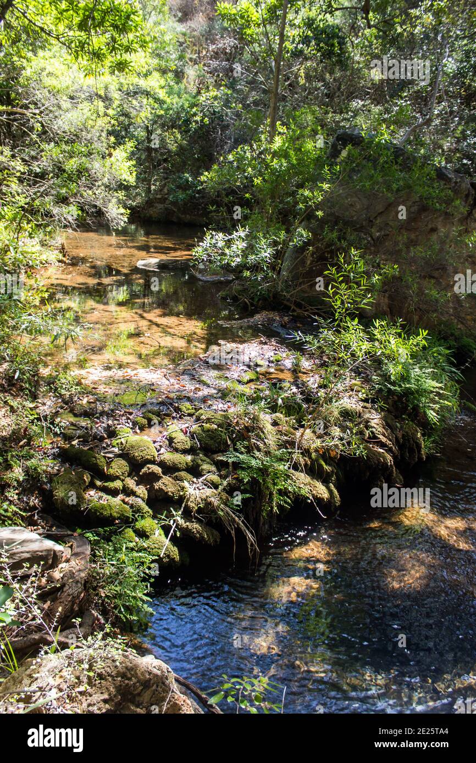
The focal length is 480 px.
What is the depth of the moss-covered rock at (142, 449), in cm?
453.3
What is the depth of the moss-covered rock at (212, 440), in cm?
495.7
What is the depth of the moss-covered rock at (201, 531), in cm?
418.8
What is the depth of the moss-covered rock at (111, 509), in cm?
395.3
